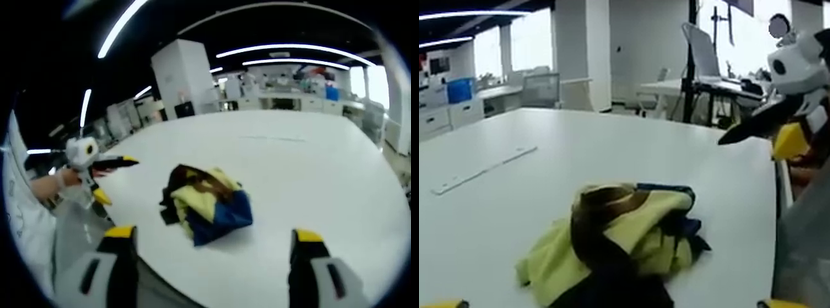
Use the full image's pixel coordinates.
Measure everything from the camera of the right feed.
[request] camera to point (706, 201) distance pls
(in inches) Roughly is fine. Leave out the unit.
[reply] 16
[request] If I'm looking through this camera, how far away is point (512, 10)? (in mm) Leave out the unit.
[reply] 4967
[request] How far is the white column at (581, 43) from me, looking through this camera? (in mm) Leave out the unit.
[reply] 4201
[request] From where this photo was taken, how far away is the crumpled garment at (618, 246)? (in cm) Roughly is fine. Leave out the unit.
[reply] 21
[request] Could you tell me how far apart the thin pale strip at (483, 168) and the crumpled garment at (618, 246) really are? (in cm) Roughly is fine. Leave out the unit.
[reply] 46
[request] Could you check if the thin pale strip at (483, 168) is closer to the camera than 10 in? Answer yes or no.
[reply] No.
